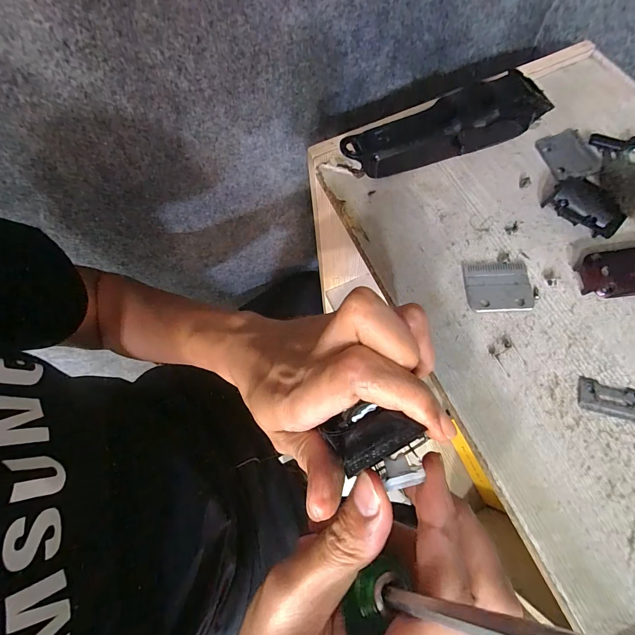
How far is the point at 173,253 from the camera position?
1.768 feet

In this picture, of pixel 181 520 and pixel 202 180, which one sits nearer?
pixel 181 520

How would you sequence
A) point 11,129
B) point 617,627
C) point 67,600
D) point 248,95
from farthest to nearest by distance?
point 248,95, point 11,129, point 67,600, point 617,627

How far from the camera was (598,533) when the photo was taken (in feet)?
0.64

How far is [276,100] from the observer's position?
391mm

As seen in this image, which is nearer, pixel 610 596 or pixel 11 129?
pixel 610 596

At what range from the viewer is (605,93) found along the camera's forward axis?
30.7 centimetres

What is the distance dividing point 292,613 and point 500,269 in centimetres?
24.6

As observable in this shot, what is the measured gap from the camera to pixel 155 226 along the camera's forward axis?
476 mm

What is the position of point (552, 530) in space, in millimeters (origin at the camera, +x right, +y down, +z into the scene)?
(139, 126, 198)

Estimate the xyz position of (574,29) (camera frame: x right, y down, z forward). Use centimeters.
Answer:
(27.9, -31.3, 36.2)

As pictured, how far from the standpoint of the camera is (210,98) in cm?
36.1

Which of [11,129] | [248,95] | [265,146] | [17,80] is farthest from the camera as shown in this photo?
[265,146]

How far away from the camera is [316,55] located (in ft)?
1.20

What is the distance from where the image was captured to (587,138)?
0.29 metres

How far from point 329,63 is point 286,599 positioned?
1.555ft

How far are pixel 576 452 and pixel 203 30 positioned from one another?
0.45 m

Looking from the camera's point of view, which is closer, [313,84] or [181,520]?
[181,520]

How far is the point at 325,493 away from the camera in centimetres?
13.6

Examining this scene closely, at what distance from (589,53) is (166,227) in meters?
0.52

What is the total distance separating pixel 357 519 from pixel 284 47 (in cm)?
42.0

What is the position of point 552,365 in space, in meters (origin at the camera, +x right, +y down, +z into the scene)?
(0.162, 0.033, 0.230)

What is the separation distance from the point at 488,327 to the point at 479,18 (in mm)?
420
